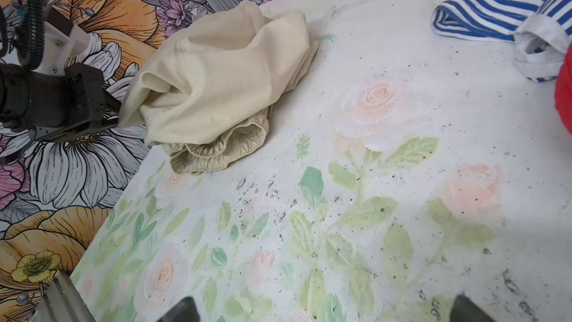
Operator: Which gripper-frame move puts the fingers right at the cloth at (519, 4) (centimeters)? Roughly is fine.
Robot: right: 19 centimeters, up: 10 centimeters, forward: 22 centimeters
